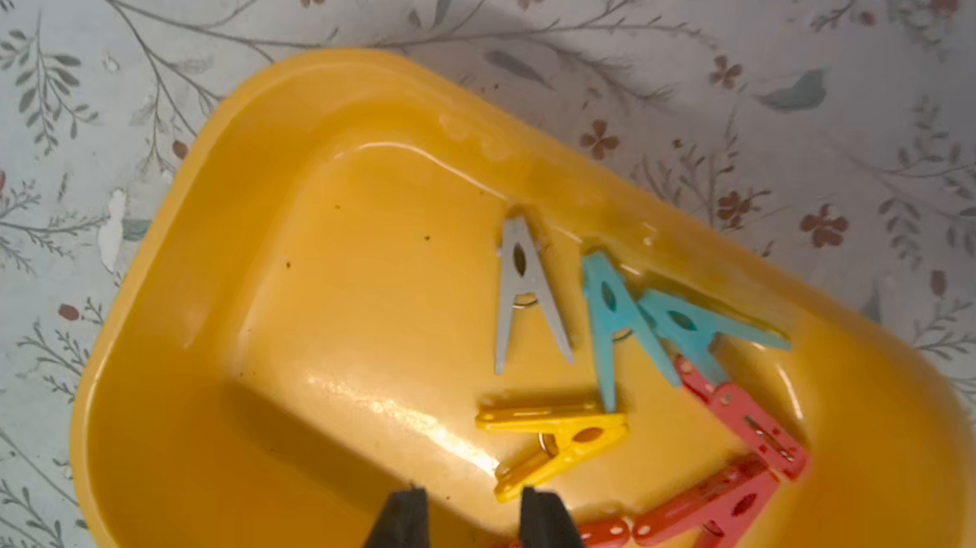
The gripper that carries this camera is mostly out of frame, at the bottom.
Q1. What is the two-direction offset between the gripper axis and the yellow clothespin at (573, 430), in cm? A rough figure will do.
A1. 4 centimetres to the right, 7 centimetres down

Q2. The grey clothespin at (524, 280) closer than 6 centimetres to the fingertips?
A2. no

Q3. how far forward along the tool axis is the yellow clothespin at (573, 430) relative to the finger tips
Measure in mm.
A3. roughly 89 millimetres

